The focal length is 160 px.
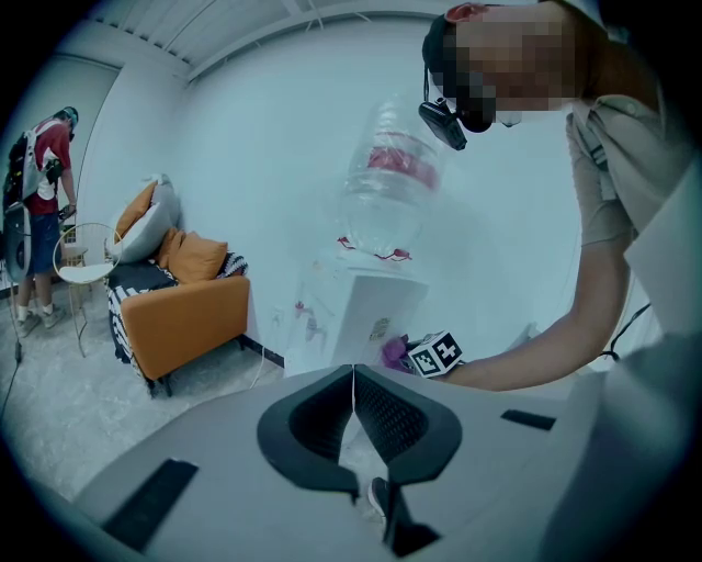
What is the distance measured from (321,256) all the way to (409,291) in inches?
9.23

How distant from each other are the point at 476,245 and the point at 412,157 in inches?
20.44

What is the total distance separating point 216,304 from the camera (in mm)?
752

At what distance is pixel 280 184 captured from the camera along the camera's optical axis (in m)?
0.785

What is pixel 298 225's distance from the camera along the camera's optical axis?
79.9 cm

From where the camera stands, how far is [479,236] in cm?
60.0

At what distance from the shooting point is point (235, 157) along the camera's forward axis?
2.727 feet

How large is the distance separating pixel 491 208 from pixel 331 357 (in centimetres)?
85.5

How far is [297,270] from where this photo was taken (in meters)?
0.845

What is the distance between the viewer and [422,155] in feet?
1.038

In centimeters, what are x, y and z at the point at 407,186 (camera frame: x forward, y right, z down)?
(33.3, 12.9, -21.9)

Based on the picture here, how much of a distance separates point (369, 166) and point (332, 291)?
0.991 ft

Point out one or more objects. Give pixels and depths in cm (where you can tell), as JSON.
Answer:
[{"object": "orange armchair", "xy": [181, 307]}, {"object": "round side table", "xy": [88, 270]}, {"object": "dispenser", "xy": [368, 312], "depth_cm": 33.9}]

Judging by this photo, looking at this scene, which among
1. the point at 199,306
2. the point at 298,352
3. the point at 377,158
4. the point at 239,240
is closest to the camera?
the point at 377,158

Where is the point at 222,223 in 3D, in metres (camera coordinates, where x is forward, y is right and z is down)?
(0.942, -0.892, -0.409)

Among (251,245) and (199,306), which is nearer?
(199,306)

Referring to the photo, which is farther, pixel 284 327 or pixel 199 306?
pixel 284 327

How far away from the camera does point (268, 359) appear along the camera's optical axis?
3.435 ft
